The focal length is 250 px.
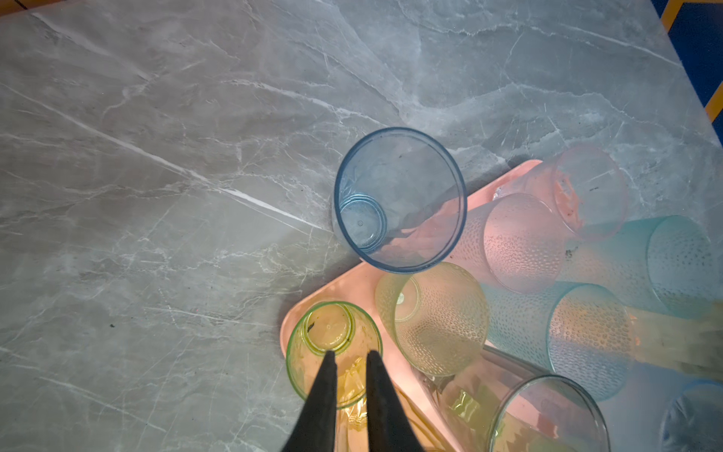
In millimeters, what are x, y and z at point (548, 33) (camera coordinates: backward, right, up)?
(-364, 281, 254)

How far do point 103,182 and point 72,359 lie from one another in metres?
0.155

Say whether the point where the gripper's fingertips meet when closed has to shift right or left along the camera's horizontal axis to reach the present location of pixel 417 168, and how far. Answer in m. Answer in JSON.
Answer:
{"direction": "right", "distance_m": 0.044}

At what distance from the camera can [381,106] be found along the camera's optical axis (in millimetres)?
309

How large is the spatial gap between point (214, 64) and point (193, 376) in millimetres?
304

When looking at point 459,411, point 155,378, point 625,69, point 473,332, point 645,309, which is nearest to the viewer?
point 459,411

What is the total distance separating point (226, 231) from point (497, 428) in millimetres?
265

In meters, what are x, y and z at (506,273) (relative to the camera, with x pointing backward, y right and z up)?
(-0.200, 0.121, -0.038)

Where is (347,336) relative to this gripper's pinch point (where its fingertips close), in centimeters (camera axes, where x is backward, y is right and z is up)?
(-16.9, -0.6, -6.1)

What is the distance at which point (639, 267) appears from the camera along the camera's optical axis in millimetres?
208

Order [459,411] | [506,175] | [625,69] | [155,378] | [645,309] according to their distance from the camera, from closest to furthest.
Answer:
[459,411]
[645,309]
[155,378]
[506,175]
[625,69]

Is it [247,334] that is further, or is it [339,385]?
[247,334]

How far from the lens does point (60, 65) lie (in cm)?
25.4

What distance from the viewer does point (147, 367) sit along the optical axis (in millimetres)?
239

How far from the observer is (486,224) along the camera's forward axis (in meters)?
0.202

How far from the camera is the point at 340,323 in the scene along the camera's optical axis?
266mm

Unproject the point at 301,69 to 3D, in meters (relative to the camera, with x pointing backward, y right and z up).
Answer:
(-0.296, -0.061, 0.167)

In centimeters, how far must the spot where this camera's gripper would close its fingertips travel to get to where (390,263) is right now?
6.5

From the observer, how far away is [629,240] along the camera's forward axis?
0.219 m

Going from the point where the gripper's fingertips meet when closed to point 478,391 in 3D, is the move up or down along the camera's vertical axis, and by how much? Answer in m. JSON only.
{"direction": "down", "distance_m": 0.053}

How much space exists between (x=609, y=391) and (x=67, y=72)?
0.547 metres

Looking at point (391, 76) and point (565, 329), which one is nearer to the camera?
point (565, 329)

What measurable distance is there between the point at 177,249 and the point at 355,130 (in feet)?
0.733

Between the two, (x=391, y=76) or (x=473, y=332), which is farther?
(x=391, y=76)

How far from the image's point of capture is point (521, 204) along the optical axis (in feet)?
0.686

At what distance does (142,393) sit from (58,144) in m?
0.238

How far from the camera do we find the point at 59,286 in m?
0.234
